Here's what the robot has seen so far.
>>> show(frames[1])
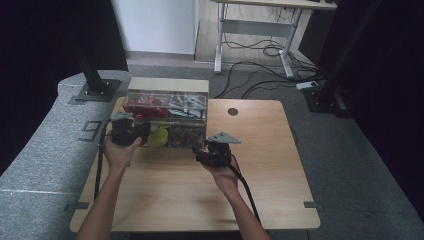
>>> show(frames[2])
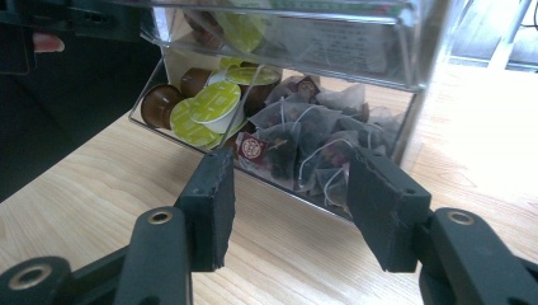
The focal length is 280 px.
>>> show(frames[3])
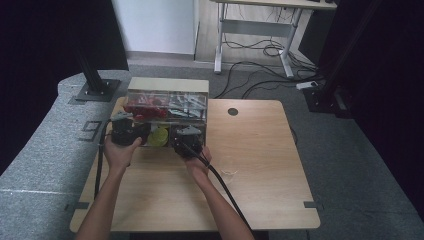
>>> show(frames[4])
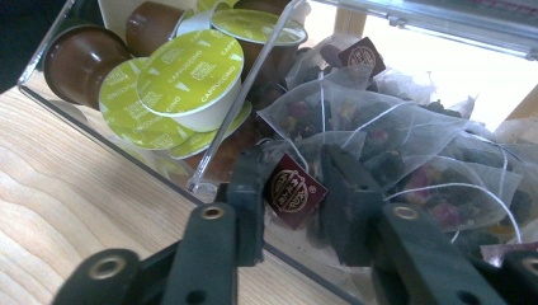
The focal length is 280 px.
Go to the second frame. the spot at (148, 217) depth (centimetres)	6.7
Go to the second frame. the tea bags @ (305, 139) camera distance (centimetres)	23.0
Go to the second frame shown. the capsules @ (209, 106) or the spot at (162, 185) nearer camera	capsules @ (209, 106)
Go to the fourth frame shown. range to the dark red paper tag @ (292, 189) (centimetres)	8.7
